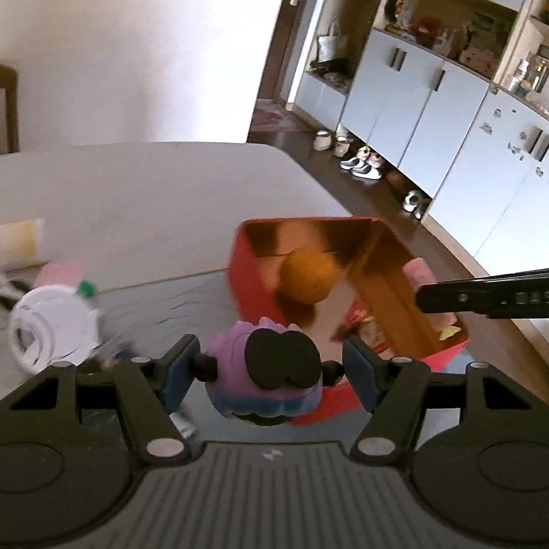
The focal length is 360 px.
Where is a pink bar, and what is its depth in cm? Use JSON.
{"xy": [419, 272], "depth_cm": 23.1}
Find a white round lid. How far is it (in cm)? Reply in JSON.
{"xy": [52, 325], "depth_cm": 23.1}
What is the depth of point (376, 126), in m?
2.268
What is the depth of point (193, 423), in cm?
24.4
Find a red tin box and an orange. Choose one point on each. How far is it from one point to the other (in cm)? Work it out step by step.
Red tin box: at (246, 281), depth ≈ 31.4 cm
Orange: at (307, 282), depth ≈ 31.8 cm
Offset in the image plane ≈ 5.4 cm
Depth offset = 31.8 − 31.4 = 0.4 cm
Straight-line distance = √(offset in the image plane² + depth offset²) = √(5.4² + 0.4²) = 5.4 cm
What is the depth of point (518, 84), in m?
1.452
